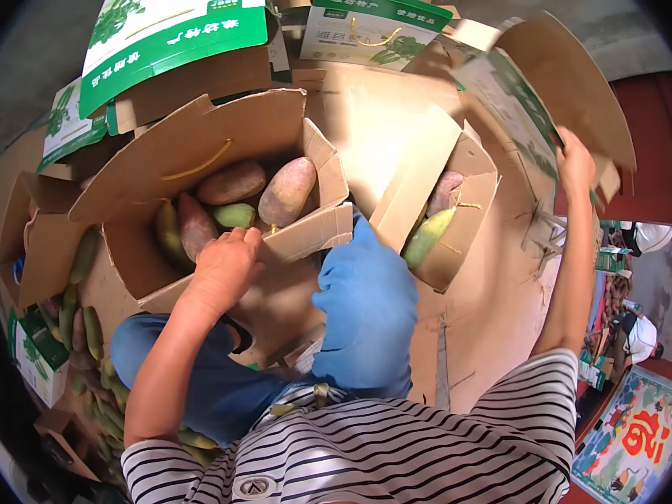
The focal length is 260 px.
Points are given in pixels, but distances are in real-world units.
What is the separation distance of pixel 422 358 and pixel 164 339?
865 mm

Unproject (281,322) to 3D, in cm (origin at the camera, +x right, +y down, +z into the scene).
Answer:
(-15.7, 20.1, 71.2)

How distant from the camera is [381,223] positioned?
0.473m

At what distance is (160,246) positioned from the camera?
17.28 inches

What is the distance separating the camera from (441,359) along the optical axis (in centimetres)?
88.8

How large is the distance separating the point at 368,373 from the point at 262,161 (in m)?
0.408

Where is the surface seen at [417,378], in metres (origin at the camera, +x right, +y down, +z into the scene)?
(0.314, 0.483, 0.869)

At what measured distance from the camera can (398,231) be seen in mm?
495

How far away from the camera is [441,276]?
56.5 centimetres

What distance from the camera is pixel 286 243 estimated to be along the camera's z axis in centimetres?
36.9

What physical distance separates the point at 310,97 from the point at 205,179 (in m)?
0.472

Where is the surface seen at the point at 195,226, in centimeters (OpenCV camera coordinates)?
(-25.7, -4.8, 42.1)

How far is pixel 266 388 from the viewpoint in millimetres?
426

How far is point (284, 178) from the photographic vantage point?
0.441 m

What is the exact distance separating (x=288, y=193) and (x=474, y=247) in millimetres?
715

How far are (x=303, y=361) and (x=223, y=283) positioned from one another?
393 mm

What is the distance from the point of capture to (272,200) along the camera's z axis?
0.468 m

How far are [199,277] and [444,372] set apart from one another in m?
0.982
